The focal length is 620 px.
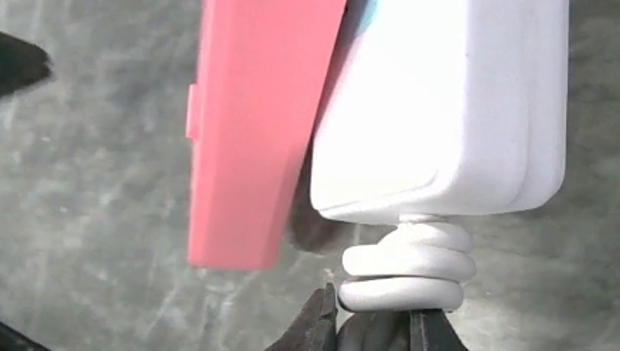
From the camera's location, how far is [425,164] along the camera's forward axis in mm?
121

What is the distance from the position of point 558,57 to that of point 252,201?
4.02 inches

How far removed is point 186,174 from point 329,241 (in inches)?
3.53

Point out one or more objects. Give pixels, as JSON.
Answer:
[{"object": "socket cord", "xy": [408, 275]}]

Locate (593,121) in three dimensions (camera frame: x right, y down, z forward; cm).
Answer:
(8.3, -1.6, 17.2)

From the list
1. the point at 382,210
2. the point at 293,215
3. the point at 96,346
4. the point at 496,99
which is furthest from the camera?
the point at 96,346

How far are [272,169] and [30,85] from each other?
117 mm

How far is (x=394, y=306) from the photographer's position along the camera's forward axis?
0.13m

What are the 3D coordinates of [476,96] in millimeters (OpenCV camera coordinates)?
(31, -15, 114)

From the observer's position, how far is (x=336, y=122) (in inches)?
6.09

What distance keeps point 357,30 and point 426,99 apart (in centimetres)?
3.5

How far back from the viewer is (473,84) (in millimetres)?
114

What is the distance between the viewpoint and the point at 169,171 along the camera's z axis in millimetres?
302

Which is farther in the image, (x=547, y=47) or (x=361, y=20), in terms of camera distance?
(x=361, y=20)

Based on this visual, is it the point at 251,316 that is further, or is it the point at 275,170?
the point at 251,316

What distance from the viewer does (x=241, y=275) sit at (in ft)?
0.87

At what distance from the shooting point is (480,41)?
115 millimetres

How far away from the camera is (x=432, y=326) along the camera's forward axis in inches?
4.47
